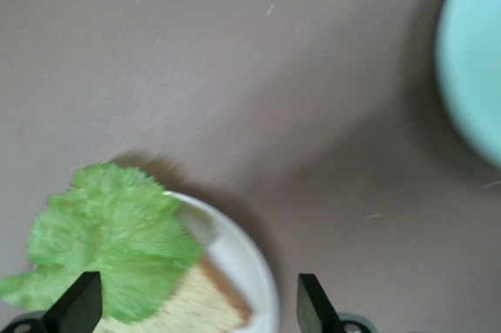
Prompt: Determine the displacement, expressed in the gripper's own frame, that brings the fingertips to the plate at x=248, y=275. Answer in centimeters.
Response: Right 3.1 centimeters, down 4.6 centimeters, forward 10.2 centimeters.

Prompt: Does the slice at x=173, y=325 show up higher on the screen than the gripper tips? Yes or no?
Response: No.

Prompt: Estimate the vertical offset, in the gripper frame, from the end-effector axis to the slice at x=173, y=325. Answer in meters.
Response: Down 0.092 meters.

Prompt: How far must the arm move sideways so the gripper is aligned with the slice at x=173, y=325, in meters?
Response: Left 0.032 meters.

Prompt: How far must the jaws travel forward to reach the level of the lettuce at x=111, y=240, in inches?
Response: 3.6 inches.

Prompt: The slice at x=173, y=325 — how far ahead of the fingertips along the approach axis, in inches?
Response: 4.1 inches.

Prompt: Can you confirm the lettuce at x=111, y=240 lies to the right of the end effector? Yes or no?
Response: No.

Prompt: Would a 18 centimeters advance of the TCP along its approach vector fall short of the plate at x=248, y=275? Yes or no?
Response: No.

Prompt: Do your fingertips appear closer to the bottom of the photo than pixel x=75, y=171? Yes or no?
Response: Yes.

